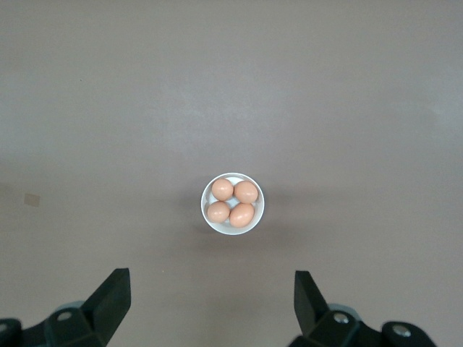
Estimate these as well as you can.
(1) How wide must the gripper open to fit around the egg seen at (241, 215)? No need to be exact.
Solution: 0.04 metres
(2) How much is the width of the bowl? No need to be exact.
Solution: 0.12 metres
